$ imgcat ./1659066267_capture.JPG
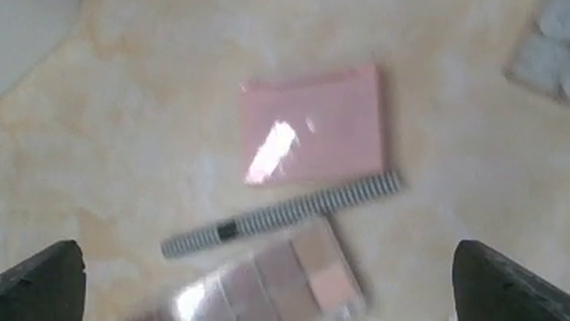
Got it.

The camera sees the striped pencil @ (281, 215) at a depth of 34.1cm.
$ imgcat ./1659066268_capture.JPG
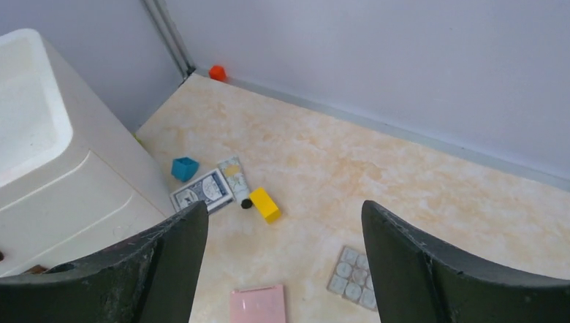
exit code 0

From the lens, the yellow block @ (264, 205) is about 47.6cm away.
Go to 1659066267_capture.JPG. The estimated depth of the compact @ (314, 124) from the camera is 33.4cm.
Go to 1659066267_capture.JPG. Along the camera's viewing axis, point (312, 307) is 33.0cm out.
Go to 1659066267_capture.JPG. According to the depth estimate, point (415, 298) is 31.5cm from the camera.
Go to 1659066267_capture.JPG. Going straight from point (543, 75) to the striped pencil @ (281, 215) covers 13.8cm.
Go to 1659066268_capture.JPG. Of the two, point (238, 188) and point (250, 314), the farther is point (238, 188).
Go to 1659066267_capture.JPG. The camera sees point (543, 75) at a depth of 29.6cm.
